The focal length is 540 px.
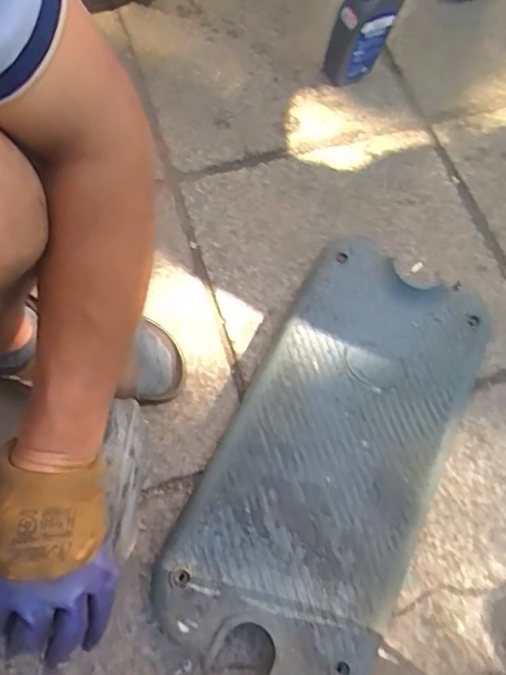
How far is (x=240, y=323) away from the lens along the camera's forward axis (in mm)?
706

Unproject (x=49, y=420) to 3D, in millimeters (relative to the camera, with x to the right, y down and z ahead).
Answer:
(-143, 58, 382)

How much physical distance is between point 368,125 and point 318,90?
97 millimetres

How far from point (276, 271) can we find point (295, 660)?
44.9cm

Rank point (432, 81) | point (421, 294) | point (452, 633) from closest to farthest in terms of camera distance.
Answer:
point (452, 633) → point (421, 294) → point (432, 81)

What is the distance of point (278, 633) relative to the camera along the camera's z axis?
55.8 cm

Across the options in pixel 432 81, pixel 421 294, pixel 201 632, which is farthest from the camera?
pixel 432 81

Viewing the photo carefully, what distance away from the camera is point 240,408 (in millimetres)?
633

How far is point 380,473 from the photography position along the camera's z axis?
62.5 cm

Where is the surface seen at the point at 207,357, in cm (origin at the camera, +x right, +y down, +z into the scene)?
(-5.8, 2.5, 68.7)

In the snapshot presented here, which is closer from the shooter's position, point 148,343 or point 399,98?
point 148,343

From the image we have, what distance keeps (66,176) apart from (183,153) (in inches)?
21.35

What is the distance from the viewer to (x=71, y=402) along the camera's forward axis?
37.7 cm

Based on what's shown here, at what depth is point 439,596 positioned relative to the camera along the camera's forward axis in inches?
24.43

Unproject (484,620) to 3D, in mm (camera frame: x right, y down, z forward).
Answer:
(254, 311, 616)

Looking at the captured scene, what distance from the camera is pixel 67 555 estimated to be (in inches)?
15.06

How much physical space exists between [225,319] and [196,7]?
0.558m

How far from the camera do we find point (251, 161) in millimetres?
787

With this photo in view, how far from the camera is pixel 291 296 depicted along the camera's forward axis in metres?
0.721

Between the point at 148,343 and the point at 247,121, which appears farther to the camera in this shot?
the point at 247,121

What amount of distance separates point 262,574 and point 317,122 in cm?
64.1

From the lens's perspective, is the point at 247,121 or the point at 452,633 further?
the point at 247,121

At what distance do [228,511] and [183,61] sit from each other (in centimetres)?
68.6
